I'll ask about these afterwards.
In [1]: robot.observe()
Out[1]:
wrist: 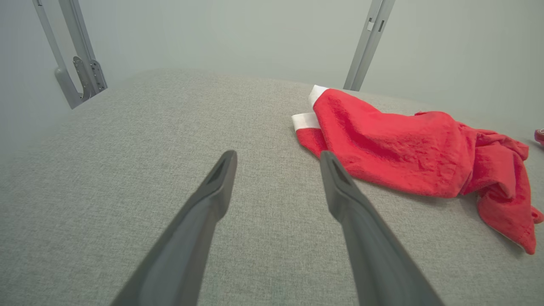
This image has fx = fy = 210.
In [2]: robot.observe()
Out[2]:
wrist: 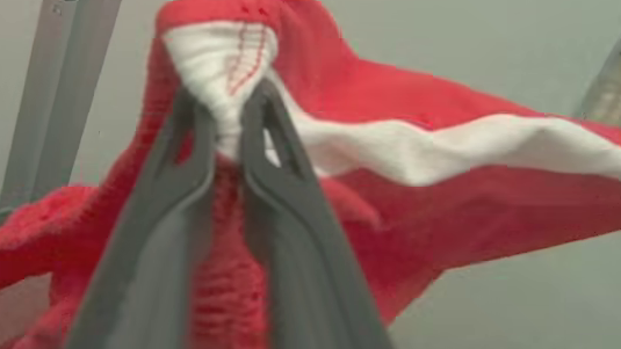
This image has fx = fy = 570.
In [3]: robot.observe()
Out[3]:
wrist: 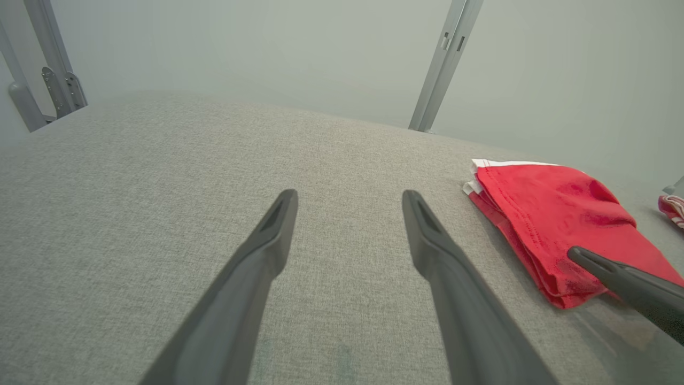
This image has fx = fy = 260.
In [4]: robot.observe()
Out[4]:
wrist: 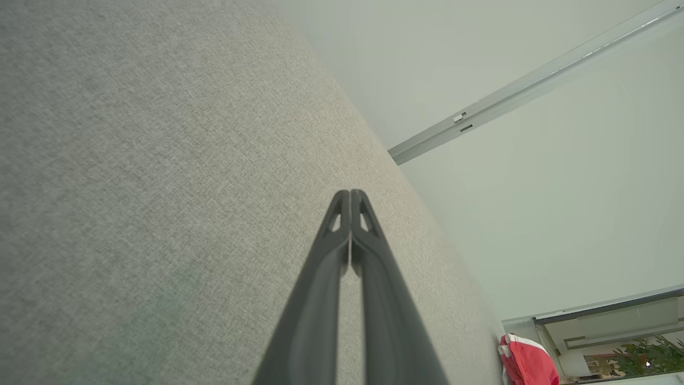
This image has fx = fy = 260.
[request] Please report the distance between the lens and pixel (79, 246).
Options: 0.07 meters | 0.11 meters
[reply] 0.11 meters
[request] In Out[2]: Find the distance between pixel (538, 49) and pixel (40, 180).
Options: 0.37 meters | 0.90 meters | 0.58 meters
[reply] 0.90 meters
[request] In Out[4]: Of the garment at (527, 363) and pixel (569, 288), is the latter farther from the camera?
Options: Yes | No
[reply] Yes
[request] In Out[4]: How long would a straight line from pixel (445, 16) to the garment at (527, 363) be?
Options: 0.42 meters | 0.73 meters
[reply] 0.73 meters
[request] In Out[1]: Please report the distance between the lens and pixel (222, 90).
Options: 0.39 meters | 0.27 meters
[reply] 0.39 meters
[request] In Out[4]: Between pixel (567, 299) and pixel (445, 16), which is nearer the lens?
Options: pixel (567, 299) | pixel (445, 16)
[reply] pixel (445, 16)
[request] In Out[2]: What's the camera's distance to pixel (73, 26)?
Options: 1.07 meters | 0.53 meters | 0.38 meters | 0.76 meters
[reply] 0.53 meters
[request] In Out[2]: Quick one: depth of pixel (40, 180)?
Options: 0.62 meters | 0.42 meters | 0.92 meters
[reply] 0.62 meters
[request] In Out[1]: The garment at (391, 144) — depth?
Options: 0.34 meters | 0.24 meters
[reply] 0.24 meters
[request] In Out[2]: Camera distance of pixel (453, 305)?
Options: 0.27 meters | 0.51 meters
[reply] 0.51 meters
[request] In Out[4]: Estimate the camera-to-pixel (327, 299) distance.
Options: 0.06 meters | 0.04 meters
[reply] 0.06 meters
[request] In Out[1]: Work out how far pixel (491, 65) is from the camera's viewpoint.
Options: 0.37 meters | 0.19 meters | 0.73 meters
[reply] 0.73 meters
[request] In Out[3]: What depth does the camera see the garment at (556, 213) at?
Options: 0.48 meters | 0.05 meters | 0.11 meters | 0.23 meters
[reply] 0.23 meters
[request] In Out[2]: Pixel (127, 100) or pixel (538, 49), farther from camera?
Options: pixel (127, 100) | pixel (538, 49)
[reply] pixel (538, 49)
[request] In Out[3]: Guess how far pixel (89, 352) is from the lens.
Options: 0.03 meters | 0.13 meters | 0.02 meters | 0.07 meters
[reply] 0.13 meters
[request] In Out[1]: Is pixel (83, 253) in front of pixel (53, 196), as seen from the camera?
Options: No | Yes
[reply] Yes
